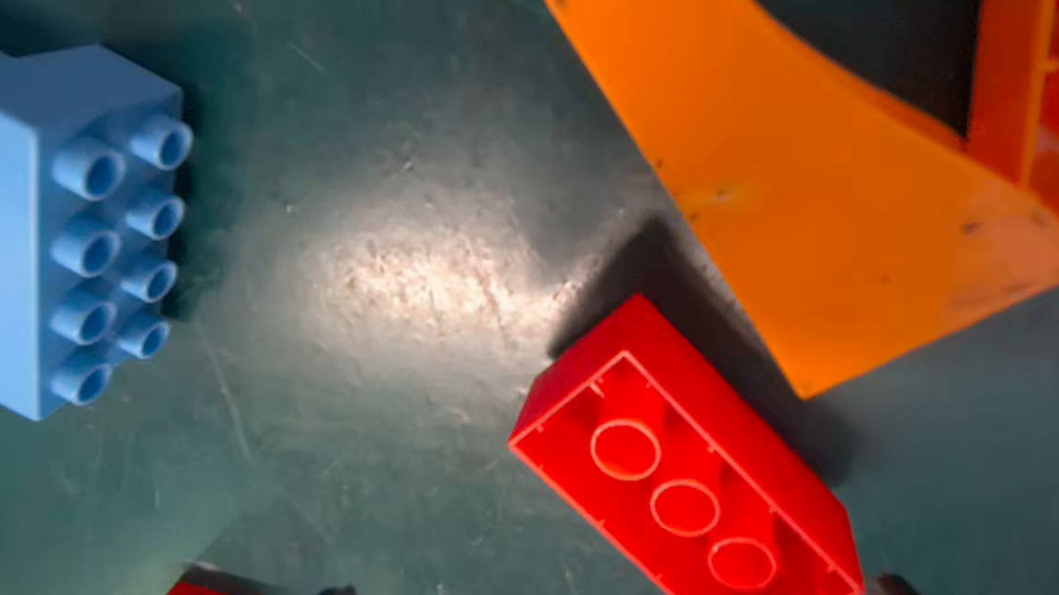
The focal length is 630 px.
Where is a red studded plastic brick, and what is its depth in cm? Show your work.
Position in the image: (642, 438)
Edge pixels: (628, 556), (764, 423)
Span in the image = sqrt((764 - 628)^2 + (556 - 423)^2) = 190 px
True span: about 3.6 cm
Depth = focal length * true span / span in the image = 630 * 3.6 / 190 = 11.9 cm
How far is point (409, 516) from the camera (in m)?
0.164
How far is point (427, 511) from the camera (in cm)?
16.2
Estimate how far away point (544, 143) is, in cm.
11.6
